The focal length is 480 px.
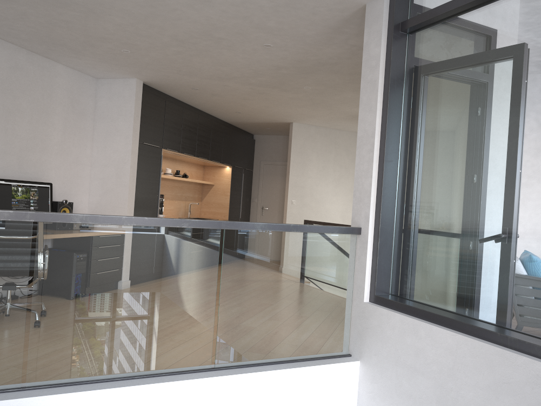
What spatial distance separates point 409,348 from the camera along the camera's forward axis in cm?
285

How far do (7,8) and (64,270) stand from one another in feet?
8.98

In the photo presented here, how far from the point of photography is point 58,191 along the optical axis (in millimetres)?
5779

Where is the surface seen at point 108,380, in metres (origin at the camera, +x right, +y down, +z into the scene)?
(-0.88, 0.96, 2.59)

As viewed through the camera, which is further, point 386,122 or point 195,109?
point 195,109

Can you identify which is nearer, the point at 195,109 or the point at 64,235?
the point at 64,235

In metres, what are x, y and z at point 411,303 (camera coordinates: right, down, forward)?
(0.88, 0.63, 3.00)

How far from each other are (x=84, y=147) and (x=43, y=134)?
70 centimetres

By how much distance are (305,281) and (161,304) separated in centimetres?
95

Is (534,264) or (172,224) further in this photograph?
(172,224)

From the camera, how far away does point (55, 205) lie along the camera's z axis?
5.48 m

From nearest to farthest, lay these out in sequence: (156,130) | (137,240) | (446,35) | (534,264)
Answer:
(534,264) → (137,240) → (446,35) → (156,130)

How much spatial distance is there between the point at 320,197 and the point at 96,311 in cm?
662

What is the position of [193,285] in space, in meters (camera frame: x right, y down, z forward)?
(-0.45, 0.48, 2.81)

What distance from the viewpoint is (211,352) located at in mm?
2869

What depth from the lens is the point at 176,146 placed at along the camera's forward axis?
7212 mm

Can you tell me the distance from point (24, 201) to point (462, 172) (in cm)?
441

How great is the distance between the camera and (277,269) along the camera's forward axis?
306 cm

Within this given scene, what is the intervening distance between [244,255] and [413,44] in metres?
1.81

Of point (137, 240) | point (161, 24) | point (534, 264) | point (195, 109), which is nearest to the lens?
point (534, 264)

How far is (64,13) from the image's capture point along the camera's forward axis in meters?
4.04

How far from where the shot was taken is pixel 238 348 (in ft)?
9.68

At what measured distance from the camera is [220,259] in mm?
9223
